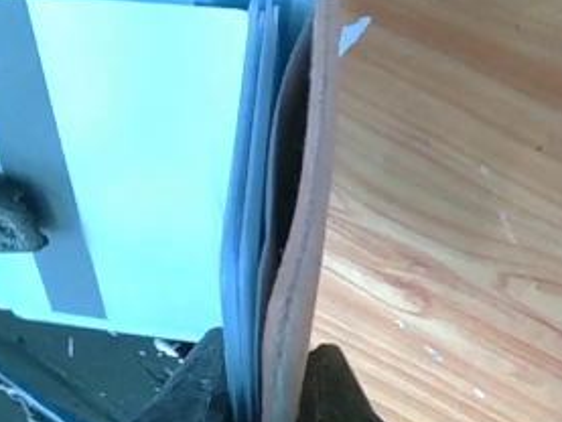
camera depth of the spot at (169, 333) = 187 millimeters
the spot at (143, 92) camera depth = 146 millimeters
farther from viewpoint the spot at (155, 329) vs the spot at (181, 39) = the spot at (155, 329)
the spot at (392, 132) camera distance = 229 millimeters
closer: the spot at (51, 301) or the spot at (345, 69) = the spot at (51, 301)
